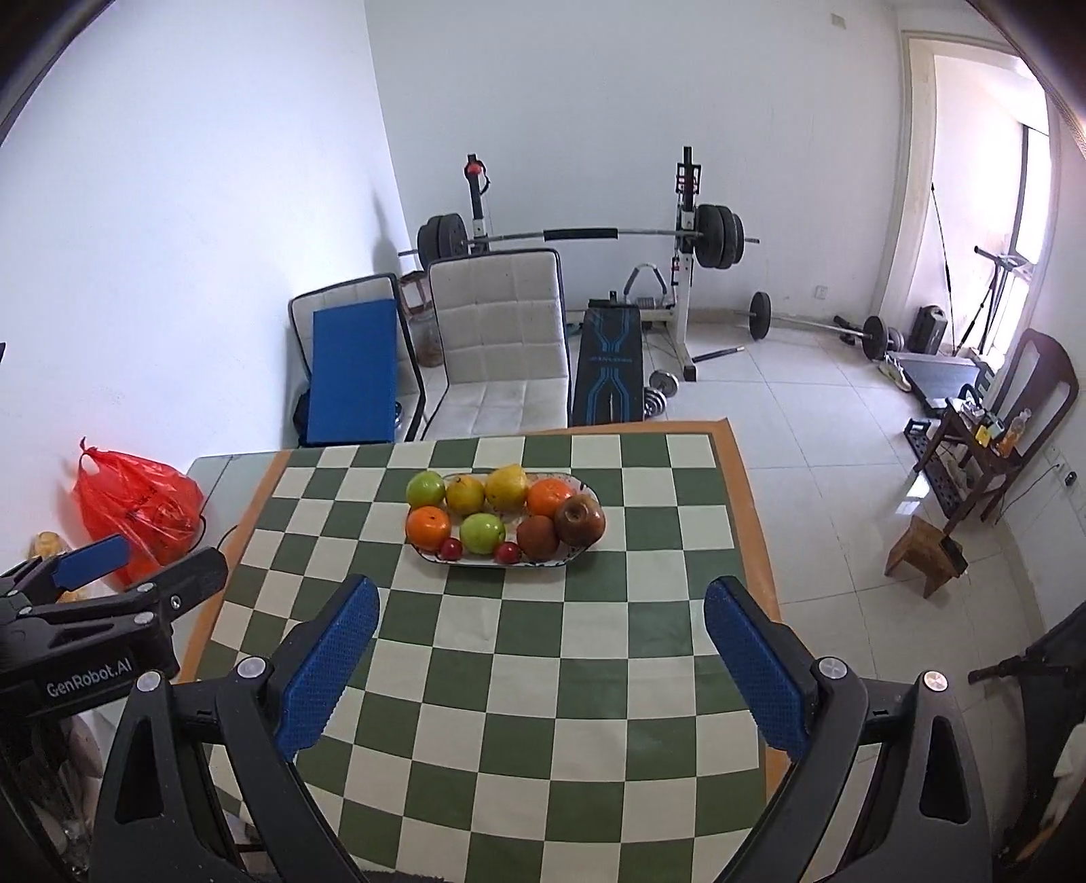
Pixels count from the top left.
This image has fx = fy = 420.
[INFO] the dark red apple at (578, 519) physical width: 6.1 centimeters
[INFO] the plate at (567, 553) range from camera: 52.8 centimeters
[INFO] est. distance the dark red apple at (578, 519) to the plate at (567, 553): 6.2 centimeters
